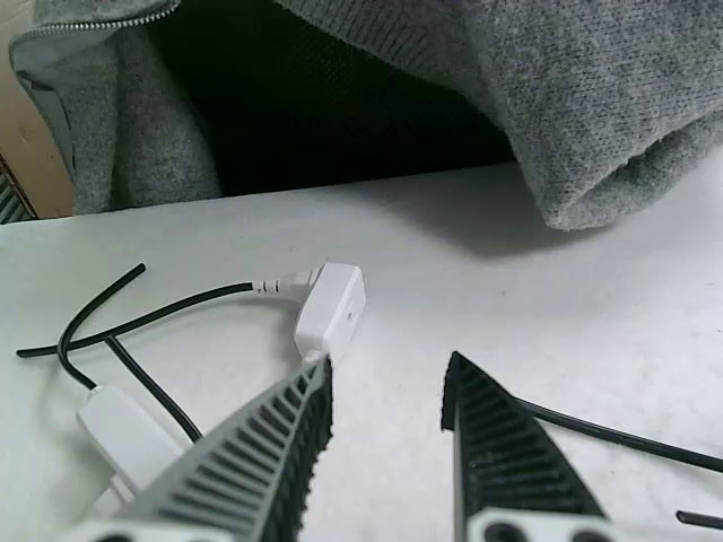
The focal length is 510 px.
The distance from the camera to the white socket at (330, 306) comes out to 24 cm.
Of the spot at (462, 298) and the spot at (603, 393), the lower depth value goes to the spot at (603, 393).
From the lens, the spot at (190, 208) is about 34 cm away.
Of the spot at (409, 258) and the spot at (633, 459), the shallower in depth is the spot at (633, 459).
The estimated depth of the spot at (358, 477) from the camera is 20 cm.
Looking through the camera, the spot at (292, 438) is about 10 cm away.
